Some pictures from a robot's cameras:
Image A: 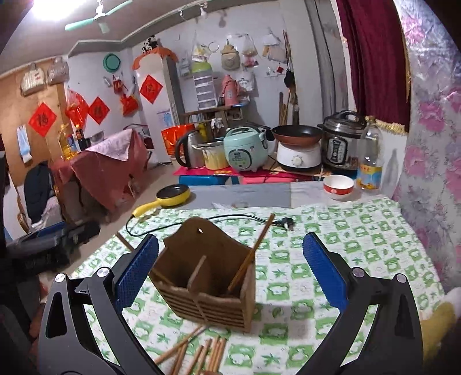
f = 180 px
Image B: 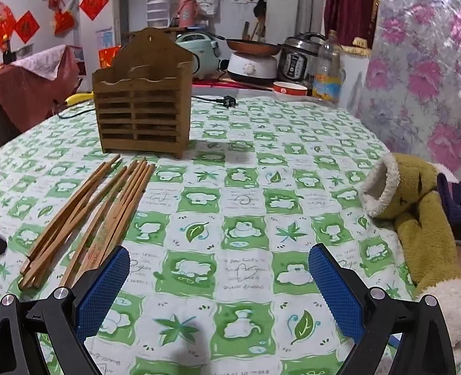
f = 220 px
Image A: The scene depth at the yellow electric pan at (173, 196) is 27.2 inches.
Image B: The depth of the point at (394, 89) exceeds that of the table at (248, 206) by 8.0 inches.
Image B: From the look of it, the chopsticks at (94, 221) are 8.1 inches from the camera.
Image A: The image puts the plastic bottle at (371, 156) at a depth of 19.4 inches.
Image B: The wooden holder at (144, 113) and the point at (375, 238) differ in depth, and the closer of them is the point at (375, 238).
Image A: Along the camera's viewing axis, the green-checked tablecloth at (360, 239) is 13.7 inches out.
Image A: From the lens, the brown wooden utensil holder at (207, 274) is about 9.3 inches away.
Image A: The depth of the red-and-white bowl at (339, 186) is 21.2 inches.
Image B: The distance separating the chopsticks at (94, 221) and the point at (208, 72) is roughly 34.0 inches.
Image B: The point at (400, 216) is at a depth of 7.7 inches.
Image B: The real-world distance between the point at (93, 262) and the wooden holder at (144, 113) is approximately 8.4 inches.
